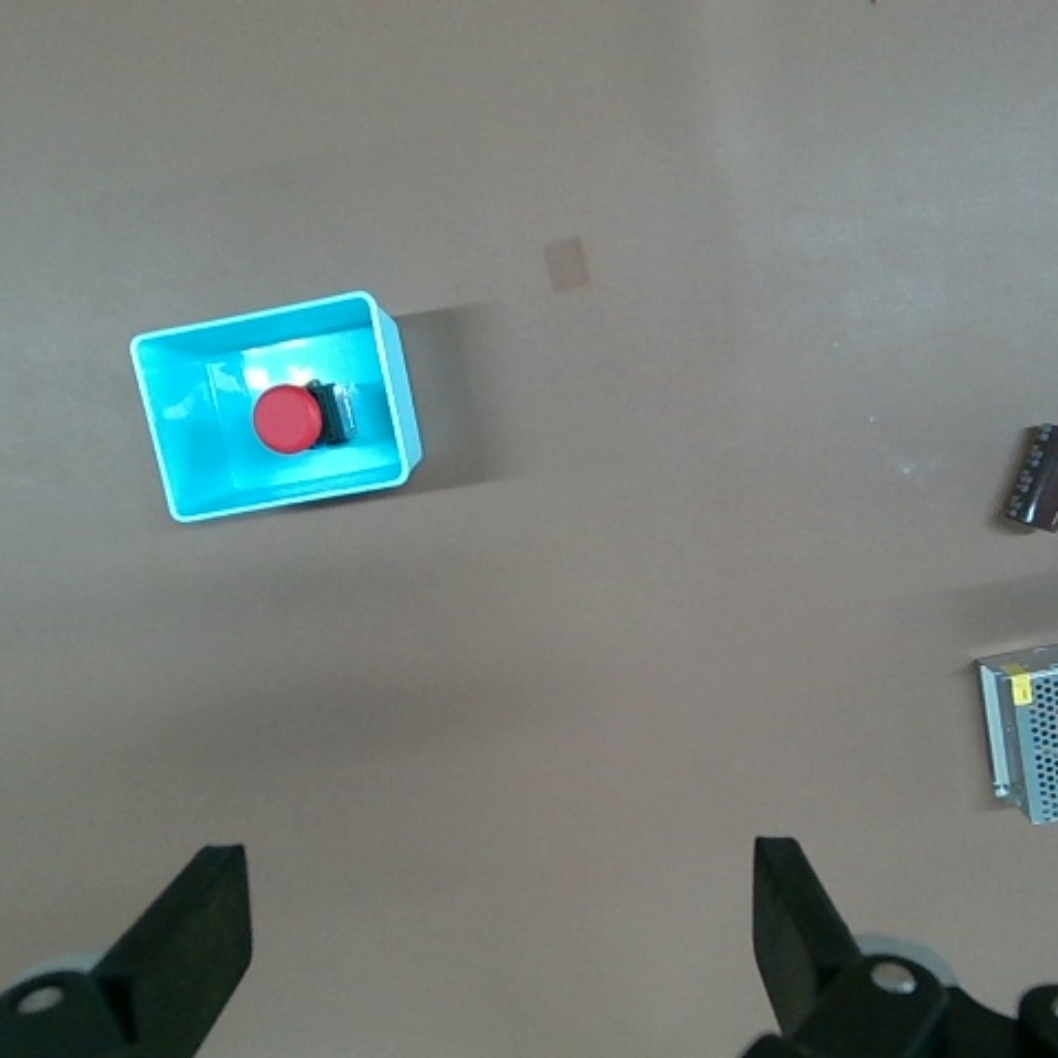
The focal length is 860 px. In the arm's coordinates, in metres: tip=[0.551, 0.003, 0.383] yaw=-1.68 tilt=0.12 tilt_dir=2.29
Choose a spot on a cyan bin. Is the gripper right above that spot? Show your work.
Cyan bin: pixel (395, 397)
Going straight down, the gripper lands at: (592, 529)
Error right in the picture ≈ -0.106 m
Error up in the picture ≈ 0.086 m
Picture right, in the arm's axes = (cos(yaw), sin(yaw)) = (cos(-1.68), sin(-1.68)) = (-0.109, -0.994)
Picture up, in the arm's axes = (-sin(yaw), cos(yaw)) = (0.994, -0.109)
Move = error right × picture right + error up × picture up = -0.106 × (-0.109, -0.994) + 0.086 × (0.994, -0.109) = (0.097, 0.096) m
Goal = tip + move = (0.551, 0.003) + (0.097, 0.096) = (0.648, 0.099) m
Length of the move = √(0.097² + 0.096²) = 0.136 m
Lined up (within 0.02 m)? 0.136 ≥ 0.02, so no
